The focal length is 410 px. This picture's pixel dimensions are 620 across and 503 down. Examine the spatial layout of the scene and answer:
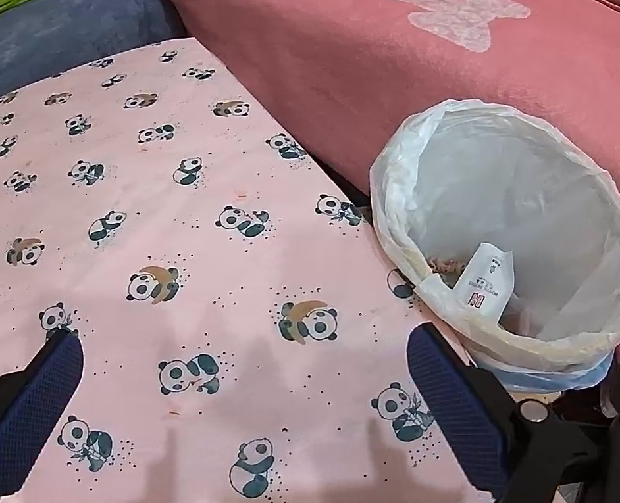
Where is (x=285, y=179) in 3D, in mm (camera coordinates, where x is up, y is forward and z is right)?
(56, 311, -18)

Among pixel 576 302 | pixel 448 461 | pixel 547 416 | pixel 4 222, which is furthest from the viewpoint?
pixel 576 302

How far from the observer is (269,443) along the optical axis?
0.197 m

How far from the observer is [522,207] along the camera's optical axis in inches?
15.96

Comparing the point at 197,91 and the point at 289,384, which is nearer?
the point at 289,384

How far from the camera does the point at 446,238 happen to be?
472 mm

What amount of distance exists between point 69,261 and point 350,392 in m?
0.209

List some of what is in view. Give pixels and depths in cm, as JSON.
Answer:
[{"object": "white plastic bag", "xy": [589, 204], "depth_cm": 33.1}, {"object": "panda-print tablecloth", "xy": [108, 244], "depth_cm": 26.5}, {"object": "white paper packet", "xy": [488, 277], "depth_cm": 42.6}]

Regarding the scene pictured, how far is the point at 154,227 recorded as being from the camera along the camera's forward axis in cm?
27.7

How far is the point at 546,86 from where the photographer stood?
1.178 ft

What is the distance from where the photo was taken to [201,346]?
0.745 feet

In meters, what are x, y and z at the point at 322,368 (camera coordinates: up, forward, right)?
(-0.066, 0.224, 0.009)

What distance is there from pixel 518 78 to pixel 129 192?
1.296 feet

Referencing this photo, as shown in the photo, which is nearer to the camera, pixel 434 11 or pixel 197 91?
pixel 197 91

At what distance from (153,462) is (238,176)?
21.7 centimetres

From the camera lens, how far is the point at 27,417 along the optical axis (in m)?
0.069

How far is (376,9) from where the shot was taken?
1.402 feet

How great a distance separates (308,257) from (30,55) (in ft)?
2.057
